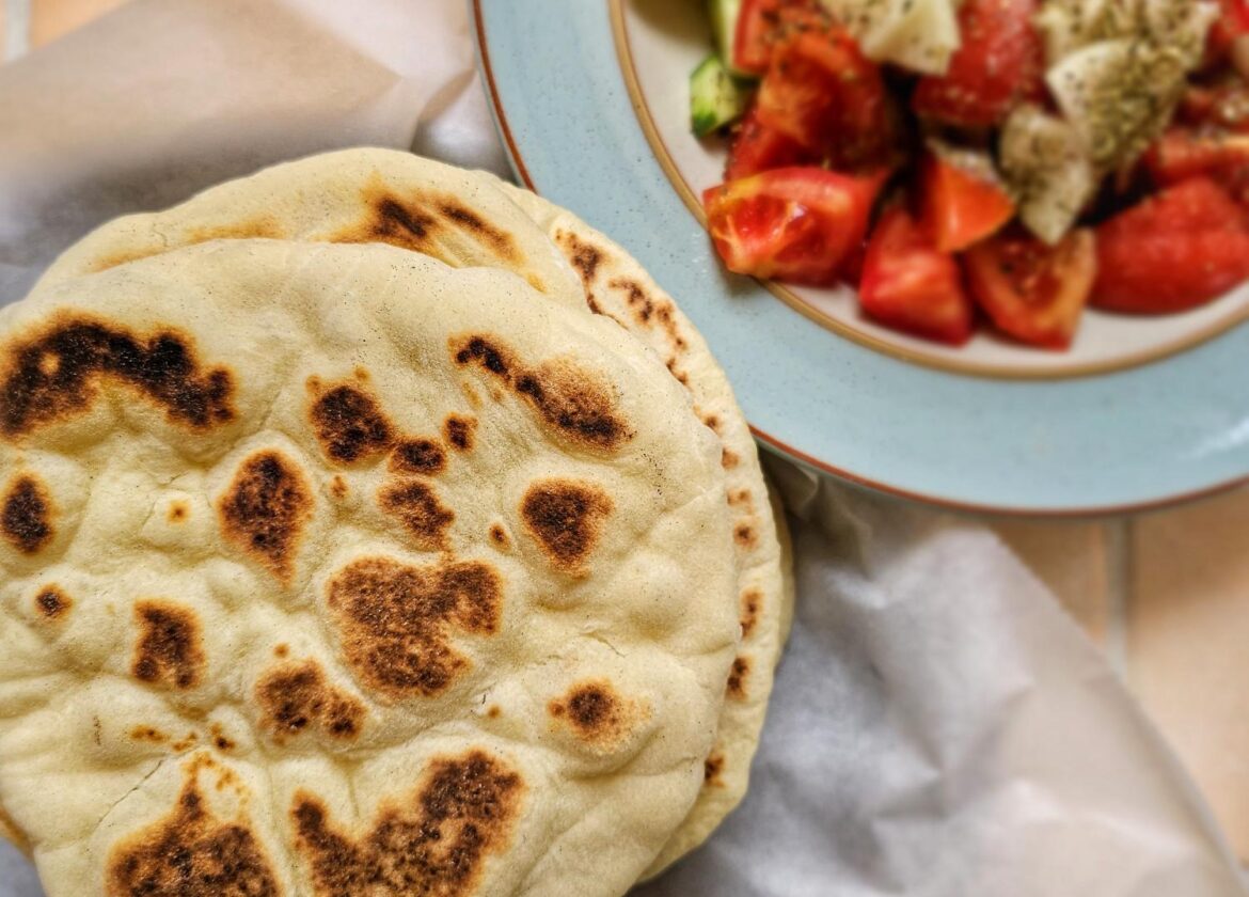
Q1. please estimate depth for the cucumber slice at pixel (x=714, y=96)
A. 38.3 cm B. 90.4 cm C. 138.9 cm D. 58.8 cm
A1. A

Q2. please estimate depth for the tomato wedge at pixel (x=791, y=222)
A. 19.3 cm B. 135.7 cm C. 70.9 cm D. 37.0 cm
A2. D

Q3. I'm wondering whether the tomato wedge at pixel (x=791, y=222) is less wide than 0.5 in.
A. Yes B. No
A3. B

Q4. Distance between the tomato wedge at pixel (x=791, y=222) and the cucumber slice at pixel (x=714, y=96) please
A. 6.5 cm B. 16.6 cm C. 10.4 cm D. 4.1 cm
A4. D

